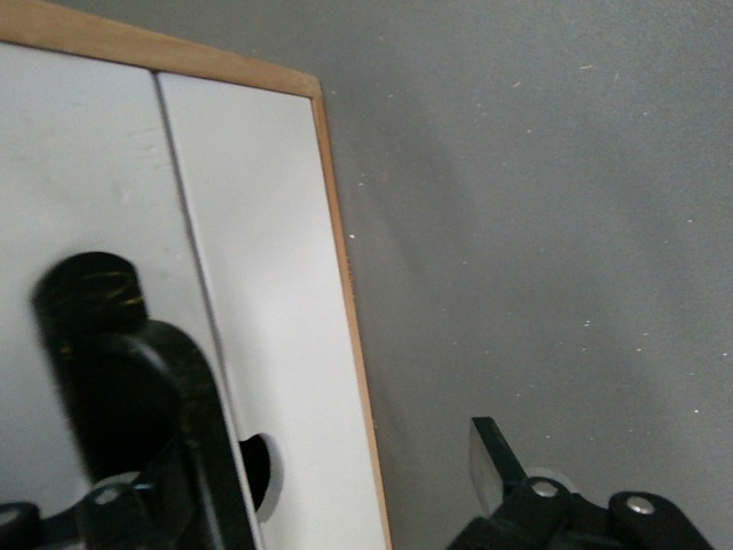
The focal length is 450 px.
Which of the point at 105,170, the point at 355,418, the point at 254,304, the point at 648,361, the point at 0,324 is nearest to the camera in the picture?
the point at 0,324

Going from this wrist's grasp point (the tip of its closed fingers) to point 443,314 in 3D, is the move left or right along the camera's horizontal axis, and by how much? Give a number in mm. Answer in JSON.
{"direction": "right", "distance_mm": 54}

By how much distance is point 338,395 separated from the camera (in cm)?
26.1

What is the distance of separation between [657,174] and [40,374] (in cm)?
24.9

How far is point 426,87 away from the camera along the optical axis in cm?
23.4

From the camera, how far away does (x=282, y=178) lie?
0.721ft

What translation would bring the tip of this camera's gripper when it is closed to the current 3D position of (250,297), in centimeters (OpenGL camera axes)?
(-4.1, 5.5, -2.7)

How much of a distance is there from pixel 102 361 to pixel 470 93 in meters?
0.202

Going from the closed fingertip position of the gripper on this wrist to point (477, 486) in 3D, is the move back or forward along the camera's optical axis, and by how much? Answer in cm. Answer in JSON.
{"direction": "back", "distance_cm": 2.3}

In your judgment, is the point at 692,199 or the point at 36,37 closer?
the point at 36,37

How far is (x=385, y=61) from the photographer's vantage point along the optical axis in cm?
23.9

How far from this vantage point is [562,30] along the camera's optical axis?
0.203m

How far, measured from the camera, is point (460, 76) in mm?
226

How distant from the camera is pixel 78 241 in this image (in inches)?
4.93

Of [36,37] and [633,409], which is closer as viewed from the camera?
[36,37]

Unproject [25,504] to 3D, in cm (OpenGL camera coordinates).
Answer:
(-7.9, -5.2, -10.2)

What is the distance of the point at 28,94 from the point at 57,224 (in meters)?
0.033

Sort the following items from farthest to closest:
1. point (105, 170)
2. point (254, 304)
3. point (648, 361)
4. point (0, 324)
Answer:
point (648, 361), point (254, 304), point (105, 170), point (0, 324)

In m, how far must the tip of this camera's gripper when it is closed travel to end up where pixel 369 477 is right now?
0.150

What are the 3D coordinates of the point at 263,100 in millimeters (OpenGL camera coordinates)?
(-50, 84, -208)

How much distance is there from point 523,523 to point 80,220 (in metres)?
0.137

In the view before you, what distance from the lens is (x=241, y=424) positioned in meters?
0.181

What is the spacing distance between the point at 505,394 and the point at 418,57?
196 mm

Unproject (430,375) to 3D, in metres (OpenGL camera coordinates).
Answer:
(0.038, -0.060, -0.281)

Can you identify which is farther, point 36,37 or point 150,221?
point 150,221

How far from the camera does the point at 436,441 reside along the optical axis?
293 mm

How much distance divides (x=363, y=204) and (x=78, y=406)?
0.596 ft
